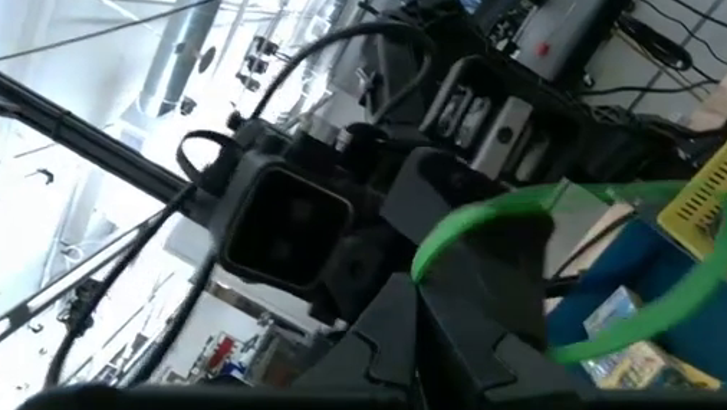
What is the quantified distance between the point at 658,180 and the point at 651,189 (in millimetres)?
13

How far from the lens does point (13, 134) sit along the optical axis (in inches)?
117.03

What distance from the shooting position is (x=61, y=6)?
2820mm

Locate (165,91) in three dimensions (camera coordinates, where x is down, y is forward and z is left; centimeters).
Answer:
(-88.3, 364.9, 153.9)

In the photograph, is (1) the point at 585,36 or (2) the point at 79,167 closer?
(1) the point at 585,36

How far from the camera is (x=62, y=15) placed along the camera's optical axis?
2.845m

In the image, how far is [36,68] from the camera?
280.1 centimetres

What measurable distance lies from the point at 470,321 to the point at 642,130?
0.551 m

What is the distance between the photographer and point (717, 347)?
1.466 ft

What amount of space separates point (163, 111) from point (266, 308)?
192.2cm

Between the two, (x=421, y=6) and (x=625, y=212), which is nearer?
(x=421, y=6)

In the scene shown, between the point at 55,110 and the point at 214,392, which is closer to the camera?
the point at 214,392

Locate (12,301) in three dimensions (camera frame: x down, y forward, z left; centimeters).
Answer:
(76.5, 368.0, 278.6)

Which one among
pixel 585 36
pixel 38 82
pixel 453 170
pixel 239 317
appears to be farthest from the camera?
pixel 239 317

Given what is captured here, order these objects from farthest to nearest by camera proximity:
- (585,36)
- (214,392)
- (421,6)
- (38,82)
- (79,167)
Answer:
(79,167), (38,82), (585,36), (421,6), (214,392)

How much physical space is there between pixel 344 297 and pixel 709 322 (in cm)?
46.0

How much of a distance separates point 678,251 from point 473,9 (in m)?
0.791

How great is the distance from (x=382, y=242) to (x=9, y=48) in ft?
10.701

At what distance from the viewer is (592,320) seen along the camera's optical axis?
59.3 centimetres

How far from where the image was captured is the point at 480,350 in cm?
6.7

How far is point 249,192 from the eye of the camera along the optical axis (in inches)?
7.56

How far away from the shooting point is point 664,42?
51.13 inches

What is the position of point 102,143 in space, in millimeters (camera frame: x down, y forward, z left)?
(-83, 629, 351)
